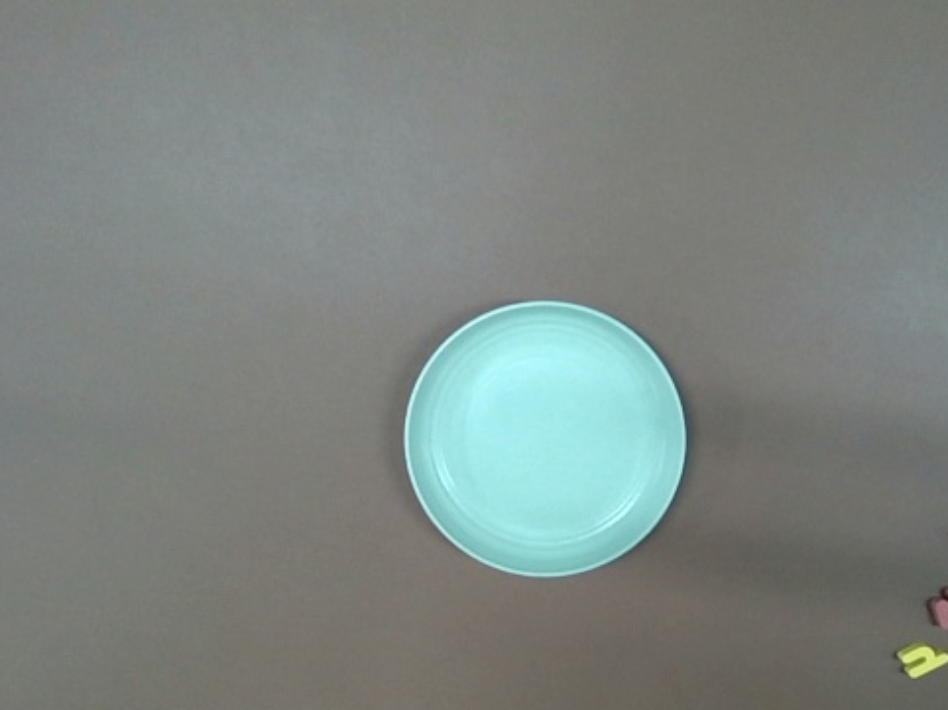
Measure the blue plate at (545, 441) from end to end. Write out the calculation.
Real size ≈ 19.9 cm
Endpoints: (406, 438), (685, 438)
Apparent size = 685 - 406 = 279 px
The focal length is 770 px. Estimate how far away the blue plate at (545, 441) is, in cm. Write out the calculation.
Distance = focal length · real size / apparent size = 770 · 19.9 / 279 = 54.9 cm
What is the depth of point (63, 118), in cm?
51.3
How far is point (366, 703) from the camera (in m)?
0.62
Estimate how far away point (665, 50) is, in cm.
50.5
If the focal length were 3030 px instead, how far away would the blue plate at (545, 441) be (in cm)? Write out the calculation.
Distance = focal length · real size / apparent size = 3030 · 19.9 / 279 = 216.1 cm
